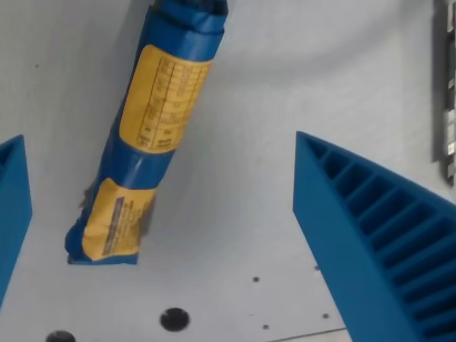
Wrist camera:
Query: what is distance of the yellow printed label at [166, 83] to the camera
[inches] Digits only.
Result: 11.7
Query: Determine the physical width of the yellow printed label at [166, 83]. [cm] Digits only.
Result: 3.0
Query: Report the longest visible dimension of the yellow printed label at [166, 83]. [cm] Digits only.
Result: 4.7
